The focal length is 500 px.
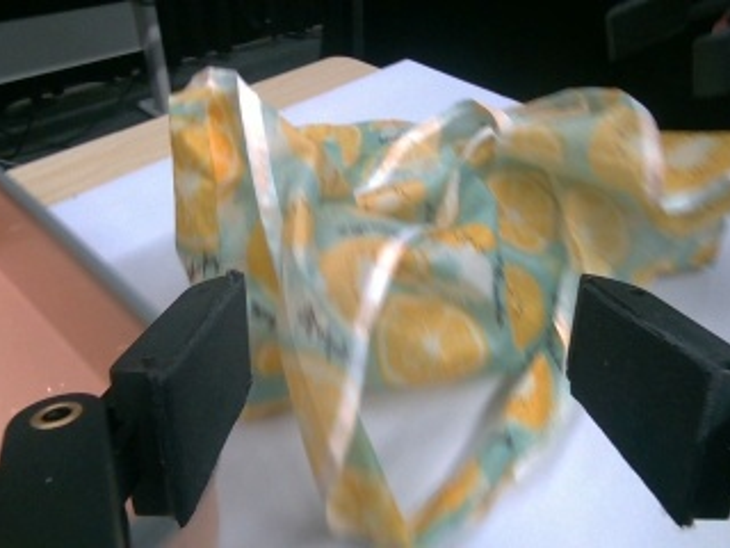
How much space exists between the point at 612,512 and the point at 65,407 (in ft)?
0.747

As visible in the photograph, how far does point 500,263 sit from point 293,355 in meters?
0.123

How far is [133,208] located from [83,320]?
12.6 cm

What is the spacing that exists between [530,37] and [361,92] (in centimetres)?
36.1

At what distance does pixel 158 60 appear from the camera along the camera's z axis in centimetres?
170.7

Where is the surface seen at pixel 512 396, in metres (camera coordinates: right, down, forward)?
(0.074, 0.062, 0.249)

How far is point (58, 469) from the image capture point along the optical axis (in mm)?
53

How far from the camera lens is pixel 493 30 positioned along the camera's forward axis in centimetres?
75.3

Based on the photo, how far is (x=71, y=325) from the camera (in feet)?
0.822

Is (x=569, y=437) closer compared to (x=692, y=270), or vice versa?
(x=569, y=437)

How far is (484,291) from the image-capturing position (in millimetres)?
235

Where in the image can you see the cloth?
[430,275]

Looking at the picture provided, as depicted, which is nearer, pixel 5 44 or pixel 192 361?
pixel 192 361

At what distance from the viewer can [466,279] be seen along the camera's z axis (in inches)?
9.02

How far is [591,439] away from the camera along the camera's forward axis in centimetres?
24.0

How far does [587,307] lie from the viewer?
0.090 m

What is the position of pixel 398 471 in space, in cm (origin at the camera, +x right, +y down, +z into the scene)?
(1.5, 8.7, 21.8)

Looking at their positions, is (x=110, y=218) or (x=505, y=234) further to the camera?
(x=110, y=218)
